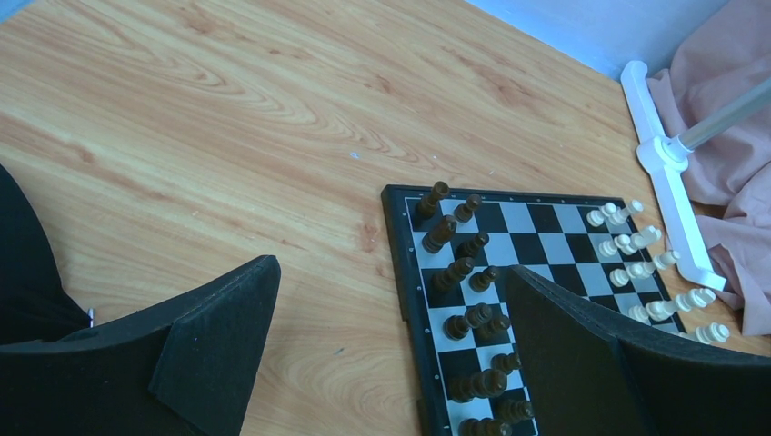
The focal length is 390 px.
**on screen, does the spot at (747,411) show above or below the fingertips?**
below

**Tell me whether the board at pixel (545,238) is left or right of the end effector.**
right

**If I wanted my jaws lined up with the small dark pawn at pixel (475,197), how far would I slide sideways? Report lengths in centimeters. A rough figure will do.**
7 cm right

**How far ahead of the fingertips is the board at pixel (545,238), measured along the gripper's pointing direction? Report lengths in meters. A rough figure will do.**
0.14 m

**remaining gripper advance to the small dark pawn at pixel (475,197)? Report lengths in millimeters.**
142 mm

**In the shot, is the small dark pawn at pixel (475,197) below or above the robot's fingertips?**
above

